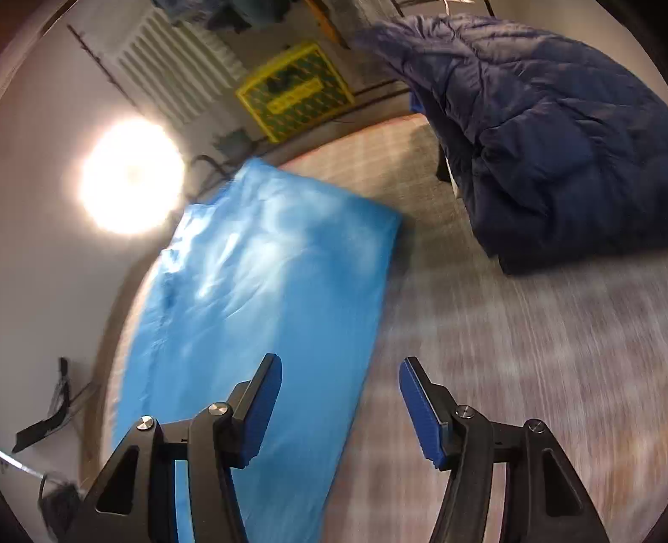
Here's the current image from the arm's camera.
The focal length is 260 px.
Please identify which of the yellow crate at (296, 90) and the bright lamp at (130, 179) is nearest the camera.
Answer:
bright lamp
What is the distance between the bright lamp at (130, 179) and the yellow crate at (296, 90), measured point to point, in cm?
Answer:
60.4
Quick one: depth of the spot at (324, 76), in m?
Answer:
0.701
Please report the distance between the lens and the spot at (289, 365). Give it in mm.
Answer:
186
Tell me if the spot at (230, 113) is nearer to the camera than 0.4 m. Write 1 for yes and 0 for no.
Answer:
0
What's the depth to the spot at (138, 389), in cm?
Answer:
30.4
